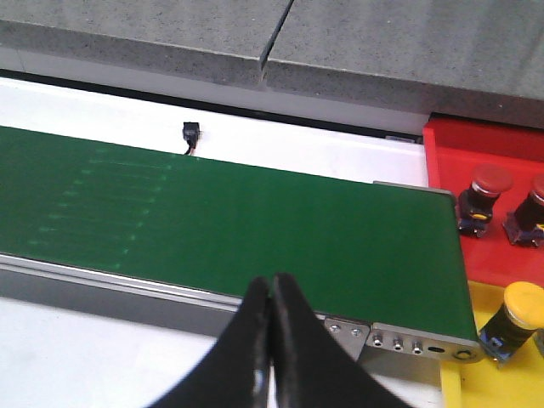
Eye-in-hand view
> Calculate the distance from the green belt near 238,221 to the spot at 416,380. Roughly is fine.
197 mm.
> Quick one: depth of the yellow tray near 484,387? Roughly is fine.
343 mm.
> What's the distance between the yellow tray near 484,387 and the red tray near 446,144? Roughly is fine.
313 mm.
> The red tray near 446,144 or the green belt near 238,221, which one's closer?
The green belt.
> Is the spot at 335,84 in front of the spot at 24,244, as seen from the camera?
No.
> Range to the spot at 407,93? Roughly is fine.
513 mm.
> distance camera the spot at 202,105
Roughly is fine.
601 mm.
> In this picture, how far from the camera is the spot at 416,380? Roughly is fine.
346 mm.
